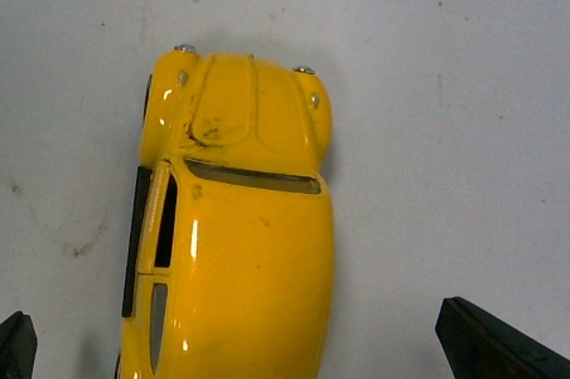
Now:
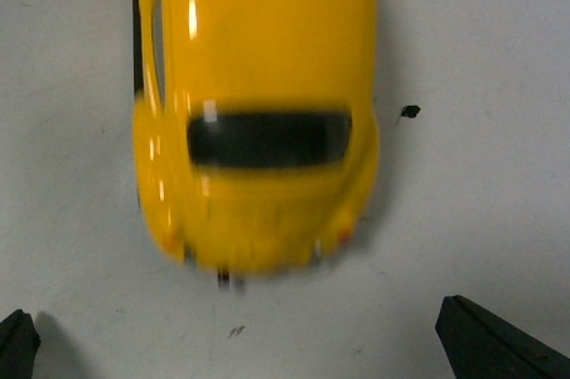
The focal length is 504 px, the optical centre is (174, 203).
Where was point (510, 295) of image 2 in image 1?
out of view
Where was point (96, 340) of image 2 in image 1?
out of view
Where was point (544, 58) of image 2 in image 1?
out of view
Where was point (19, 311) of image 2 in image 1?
on the gripper
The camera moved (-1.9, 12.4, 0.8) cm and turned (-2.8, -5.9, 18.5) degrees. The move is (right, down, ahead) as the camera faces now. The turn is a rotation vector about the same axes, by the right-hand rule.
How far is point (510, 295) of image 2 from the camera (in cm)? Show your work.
Match in image 1: out of view, so can't triangulate
Depth ≈ 10.9 cm
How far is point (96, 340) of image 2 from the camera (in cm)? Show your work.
Match in image 1: out of view, so can't triangulate
Depth ≈ 10.4 cm
